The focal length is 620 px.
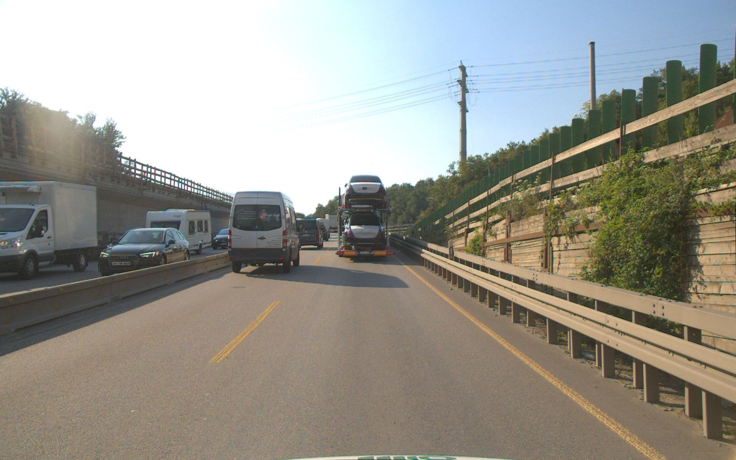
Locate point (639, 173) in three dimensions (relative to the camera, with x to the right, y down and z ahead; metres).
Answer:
(3.53, -0.66, 8.23)

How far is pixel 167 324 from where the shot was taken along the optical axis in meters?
9.90

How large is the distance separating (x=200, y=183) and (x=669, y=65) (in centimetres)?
5849

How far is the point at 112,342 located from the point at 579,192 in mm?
7758

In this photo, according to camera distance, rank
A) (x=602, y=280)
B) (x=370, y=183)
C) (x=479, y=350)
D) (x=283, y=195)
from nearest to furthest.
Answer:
(x=479, y=350) < (x=602, y=280) < (x=283, y=195) < (x=370, y=183)

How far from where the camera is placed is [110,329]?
925 cm

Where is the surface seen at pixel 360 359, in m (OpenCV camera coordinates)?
(-0.16, 1.52, 7.38)

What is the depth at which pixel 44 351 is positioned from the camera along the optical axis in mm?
7794

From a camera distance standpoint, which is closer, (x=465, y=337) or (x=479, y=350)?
(x=479, y=350)

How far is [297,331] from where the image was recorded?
9346 millimetres

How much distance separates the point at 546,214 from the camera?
1187 centimetres

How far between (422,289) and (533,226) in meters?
4.04

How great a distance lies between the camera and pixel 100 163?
120 ft

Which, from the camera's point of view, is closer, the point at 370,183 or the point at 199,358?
the point at 199,358

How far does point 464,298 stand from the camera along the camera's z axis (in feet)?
46.2

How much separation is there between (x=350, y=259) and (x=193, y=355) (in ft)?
70.2

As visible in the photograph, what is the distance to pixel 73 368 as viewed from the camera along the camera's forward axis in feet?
22.5

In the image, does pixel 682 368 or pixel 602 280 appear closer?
pixel 682 368

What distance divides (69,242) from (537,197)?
15235mm

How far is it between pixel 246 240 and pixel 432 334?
37.0ft

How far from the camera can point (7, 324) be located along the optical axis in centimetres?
856

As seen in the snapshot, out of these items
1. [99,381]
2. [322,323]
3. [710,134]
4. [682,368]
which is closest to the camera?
[682,368]

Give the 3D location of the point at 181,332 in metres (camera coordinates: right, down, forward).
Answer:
(-2.87, 1.52, 9.24)
